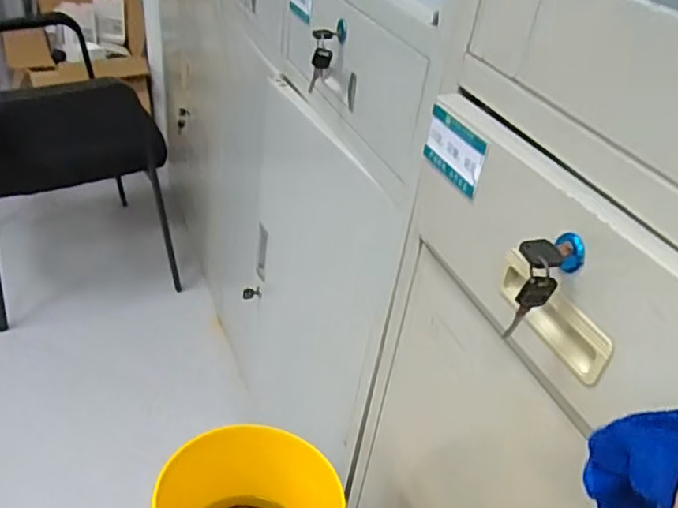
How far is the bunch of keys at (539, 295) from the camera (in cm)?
38.0
